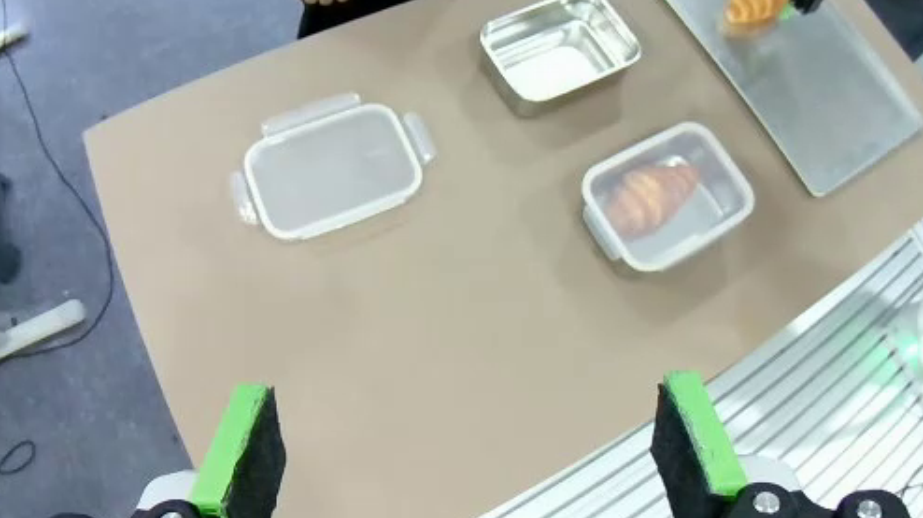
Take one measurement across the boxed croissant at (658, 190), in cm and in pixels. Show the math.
Physical span ≈ 13.9 cm
Edge pixels: (633, 147), (695, 252)
Span in the image = √((695 - 633)² + (252 - 147)²) = 122 px
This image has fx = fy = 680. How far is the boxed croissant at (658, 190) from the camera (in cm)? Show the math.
Distance from the camera = focal length · physical span / span in the image = 680 · 13.9 / 122 = 77.5 cm
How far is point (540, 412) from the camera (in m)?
0.68
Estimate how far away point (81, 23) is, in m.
1.85
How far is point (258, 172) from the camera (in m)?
0.74
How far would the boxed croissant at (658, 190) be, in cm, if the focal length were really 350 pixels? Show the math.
Distance from the camera = focal length · physical span / span in the image = 350 · 13.9 / 122 = 39.9 cm
